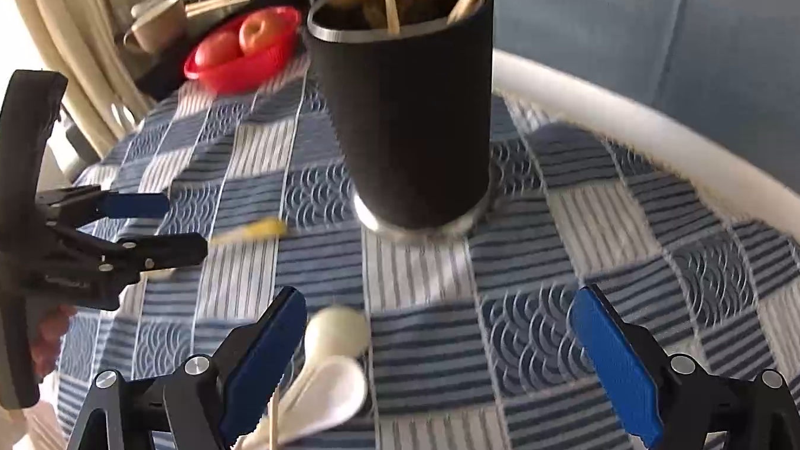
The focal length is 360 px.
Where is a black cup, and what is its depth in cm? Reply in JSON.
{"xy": [411, 96], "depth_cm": 17.5}
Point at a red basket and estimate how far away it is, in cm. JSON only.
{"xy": [244, 74], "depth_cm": 39.7}
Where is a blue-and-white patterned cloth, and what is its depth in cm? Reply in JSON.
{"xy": [487, 448], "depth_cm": 17.2}
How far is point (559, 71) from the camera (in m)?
0.38
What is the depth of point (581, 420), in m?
0.17
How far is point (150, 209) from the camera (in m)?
0.21
